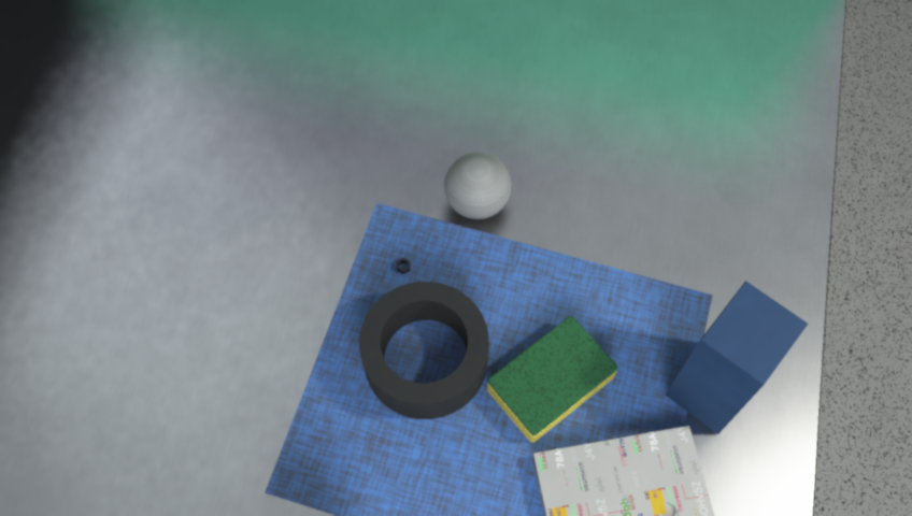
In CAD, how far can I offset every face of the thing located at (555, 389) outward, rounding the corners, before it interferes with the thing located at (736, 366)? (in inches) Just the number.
2

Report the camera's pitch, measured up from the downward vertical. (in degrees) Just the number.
25

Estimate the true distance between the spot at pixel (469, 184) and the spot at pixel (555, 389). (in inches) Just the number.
8

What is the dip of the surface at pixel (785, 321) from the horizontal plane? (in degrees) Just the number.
0

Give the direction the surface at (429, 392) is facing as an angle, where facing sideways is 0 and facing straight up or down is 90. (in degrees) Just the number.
90

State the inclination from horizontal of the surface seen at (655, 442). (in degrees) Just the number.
0

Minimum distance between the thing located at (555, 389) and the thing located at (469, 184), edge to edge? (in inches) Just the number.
5

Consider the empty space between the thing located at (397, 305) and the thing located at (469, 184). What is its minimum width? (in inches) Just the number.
3

